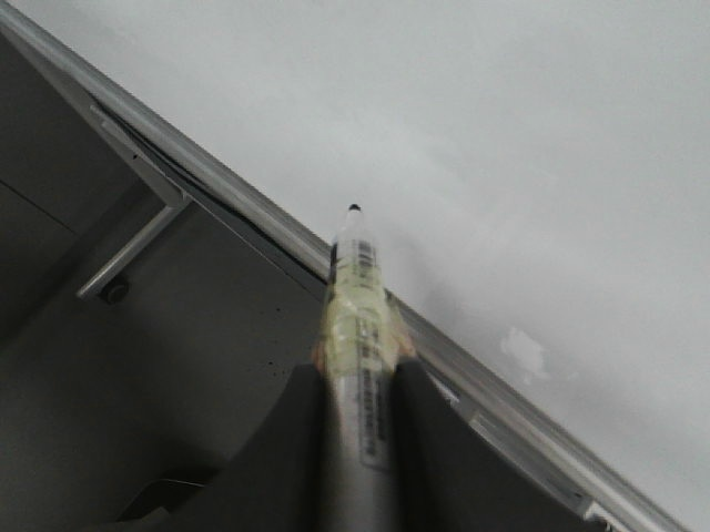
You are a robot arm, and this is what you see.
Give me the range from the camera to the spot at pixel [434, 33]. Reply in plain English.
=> About 209 mm.
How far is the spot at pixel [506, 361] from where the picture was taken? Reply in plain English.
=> Maybe 250 mm.
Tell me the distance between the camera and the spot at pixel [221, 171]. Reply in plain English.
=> The depth is 325 mm.
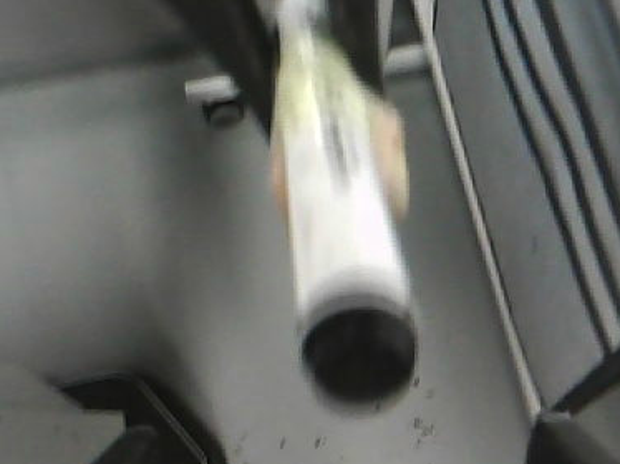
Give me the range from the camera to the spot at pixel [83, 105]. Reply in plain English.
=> About 1278 mm.
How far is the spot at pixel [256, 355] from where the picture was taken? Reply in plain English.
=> Maybe 1121 mm.
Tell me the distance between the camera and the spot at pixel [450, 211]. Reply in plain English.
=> The depth is 1185 mm.
